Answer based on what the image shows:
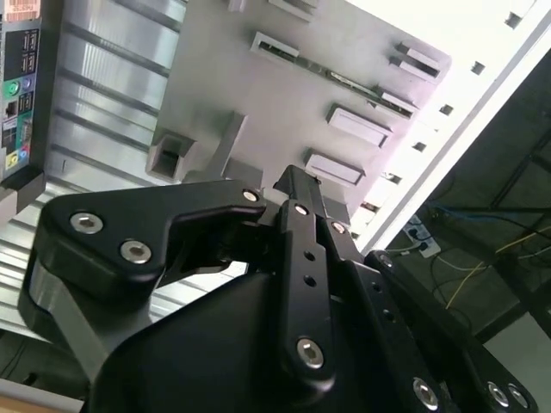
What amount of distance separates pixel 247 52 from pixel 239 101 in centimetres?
4.2

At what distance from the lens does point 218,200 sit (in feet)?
0.347

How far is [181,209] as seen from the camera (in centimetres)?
9.3

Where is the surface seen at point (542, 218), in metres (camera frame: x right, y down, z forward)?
(1.010, 0.057, 1.268)

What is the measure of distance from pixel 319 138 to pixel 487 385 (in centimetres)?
25.9

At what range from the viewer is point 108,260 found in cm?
6.8

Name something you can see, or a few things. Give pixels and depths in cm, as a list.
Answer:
- narrow strip (344, 78): 28.7 cm

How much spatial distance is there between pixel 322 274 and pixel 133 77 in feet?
0.934

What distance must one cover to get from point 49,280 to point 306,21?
0.264 metres

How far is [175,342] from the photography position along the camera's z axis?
6.3 centimetres

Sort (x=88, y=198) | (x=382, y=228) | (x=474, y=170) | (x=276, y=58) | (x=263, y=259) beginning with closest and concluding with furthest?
(x=88, y=198) < (x=263, y=259) < (x=276, y=58) < (x=382, y=228) < (x=474, y=170)

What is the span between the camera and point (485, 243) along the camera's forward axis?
1.351m

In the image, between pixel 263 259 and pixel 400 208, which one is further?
pixel 400 208

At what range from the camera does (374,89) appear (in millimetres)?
293

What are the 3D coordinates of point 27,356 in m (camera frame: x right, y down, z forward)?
(-1.437, 0.889, 1.961)

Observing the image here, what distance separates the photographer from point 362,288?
0.092m

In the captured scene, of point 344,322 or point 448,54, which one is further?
point 448,54

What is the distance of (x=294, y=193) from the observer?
5.56 inches
